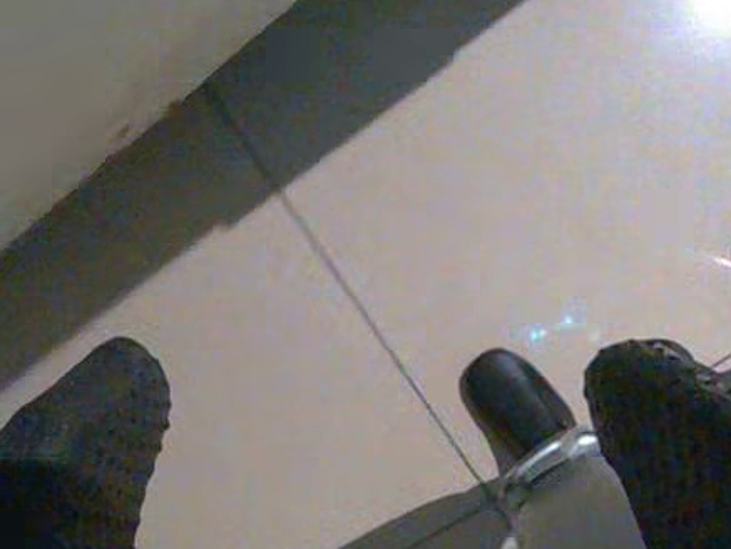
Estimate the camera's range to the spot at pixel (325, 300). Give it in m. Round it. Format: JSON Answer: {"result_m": 0.65}
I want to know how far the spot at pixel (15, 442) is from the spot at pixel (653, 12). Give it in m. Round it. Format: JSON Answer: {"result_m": 0.66}
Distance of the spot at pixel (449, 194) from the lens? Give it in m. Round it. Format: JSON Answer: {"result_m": 0.63}
